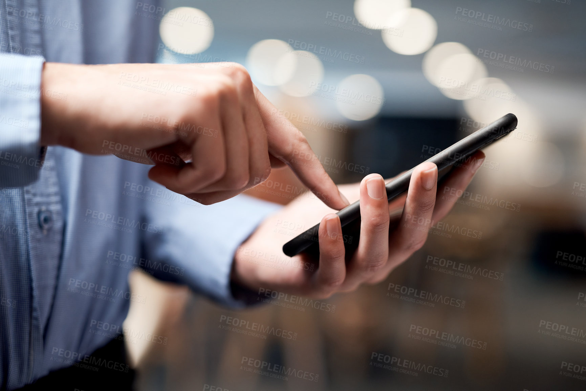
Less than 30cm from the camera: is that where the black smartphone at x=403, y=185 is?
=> Yes.
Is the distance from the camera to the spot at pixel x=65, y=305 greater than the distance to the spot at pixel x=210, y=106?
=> Yes.
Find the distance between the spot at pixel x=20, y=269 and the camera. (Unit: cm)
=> I'd estimate 23.5cm.
